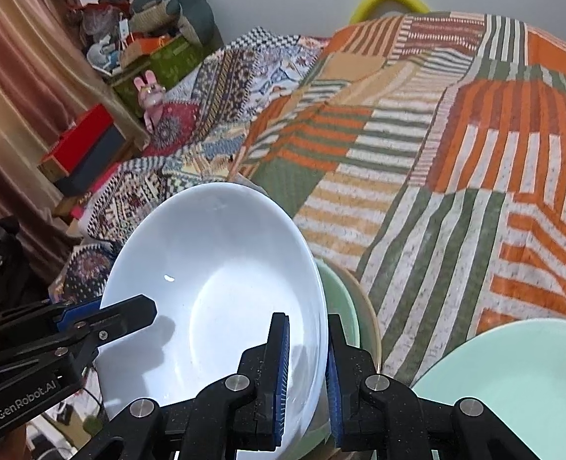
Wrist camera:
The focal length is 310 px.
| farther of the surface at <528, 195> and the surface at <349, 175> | The surface at <349, 175> |
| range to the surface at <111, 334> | 13.4 cm |
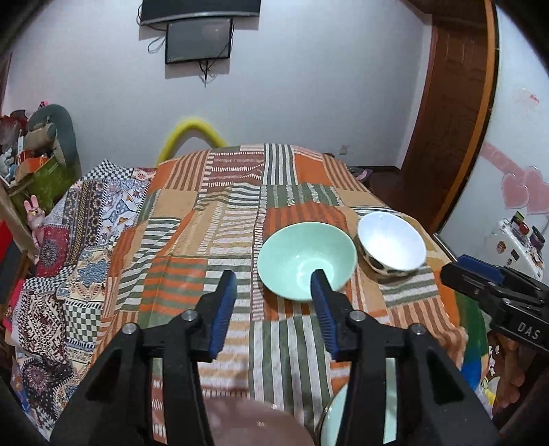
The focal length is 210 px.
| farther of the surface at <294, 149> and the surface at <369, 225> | The surface at <294, 149> |
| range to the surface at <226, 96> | 116.5 cm |
